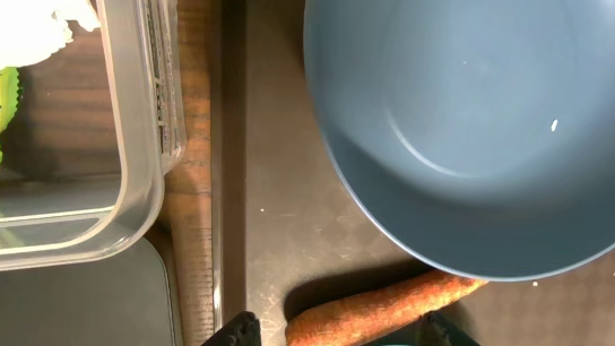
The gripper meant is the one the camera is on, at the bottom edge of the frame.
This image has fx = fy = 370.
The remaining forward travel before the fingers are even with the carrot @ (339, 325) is 6.7 centimeters.
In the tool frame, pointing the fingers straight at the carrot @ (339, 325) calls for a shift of 0.3 centimeters right and 6.4 centimeters down.
